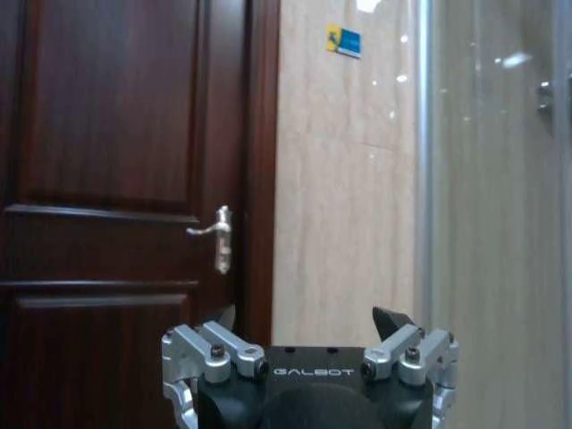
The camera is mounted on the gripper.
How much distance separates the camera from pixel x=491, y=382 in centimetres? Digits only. 107.1
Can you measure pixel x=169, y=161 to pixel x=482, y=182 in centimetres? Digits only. 110.9
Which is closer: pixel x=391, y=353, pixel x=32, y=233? pixel x=391, y=353
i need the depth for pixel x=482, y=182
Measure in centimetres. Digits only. 110.0
